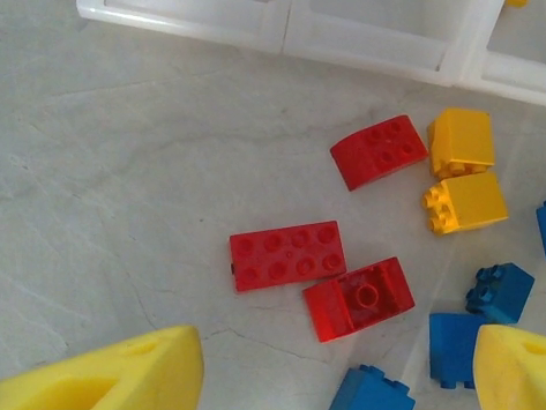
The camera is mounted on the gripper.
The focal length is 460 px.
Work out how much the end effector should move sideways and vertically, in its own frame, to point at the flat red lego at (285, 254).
Left: 28 mm, then down: 79 mm
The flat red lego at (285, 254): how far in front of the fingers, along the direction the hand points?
~146 mm
